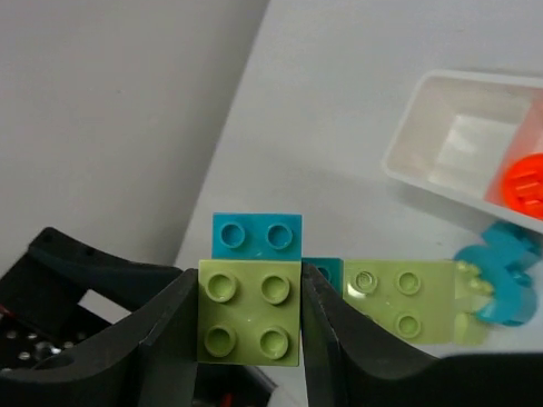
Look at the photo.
**Question:** Next, the distance between the spot at pixel <313, 361> and the spot at pixel <480, 26>. (Unit: m) Number only.
**Answer:** 0.425

**Question:** At which pixel can you see a loose yellow-green brick, and how far away, in m?
**Answer:** <403, 301>, 0.174m

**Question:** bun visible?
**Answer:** No.

**Question:** what depth is the cyan brick at pixel <258, 232> at
(Unit: m) Number only.
**Answer:** 0.158

**Question:** What distance separates the spot at pixel <515, 121> from the camera? (Unit: m) Number only.
**Answer:** 0.364

